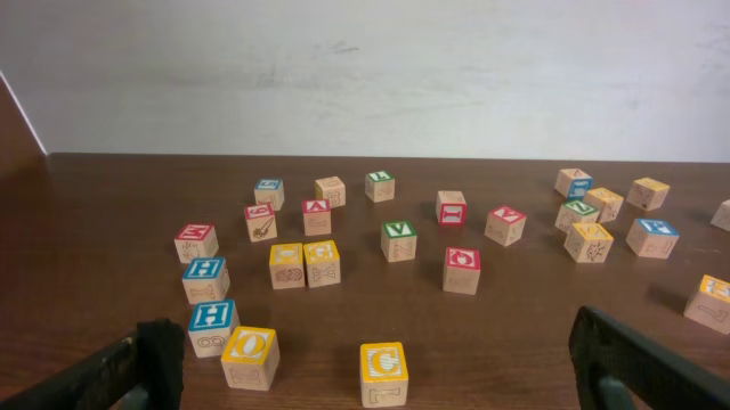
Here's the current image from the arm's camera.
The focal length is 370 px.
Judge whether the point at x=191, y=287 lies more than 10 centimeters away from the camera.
yep
